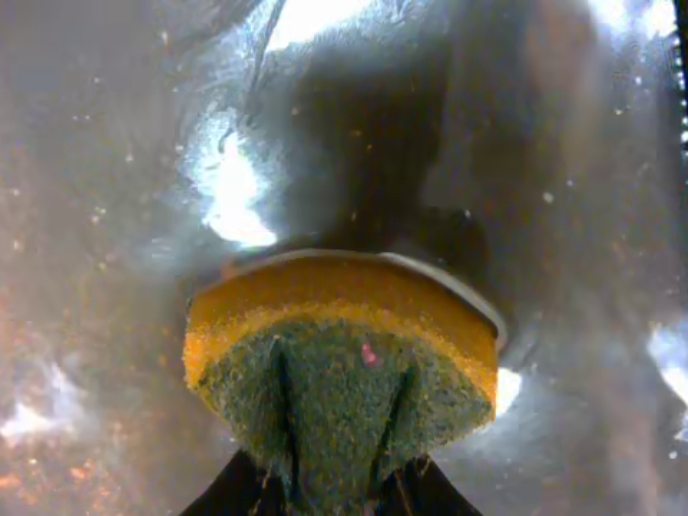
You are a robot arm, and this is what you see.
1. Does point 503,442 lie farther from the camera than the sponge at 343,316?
yes
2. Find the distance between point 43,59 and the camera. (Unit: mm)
75 mm
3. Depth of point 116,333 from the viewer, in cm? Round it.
9 cm
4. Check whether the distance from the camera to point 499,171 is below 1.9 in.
no
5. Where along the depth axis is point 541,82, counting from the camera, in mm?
75 mm
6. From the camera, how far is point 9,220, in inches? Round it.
3 in
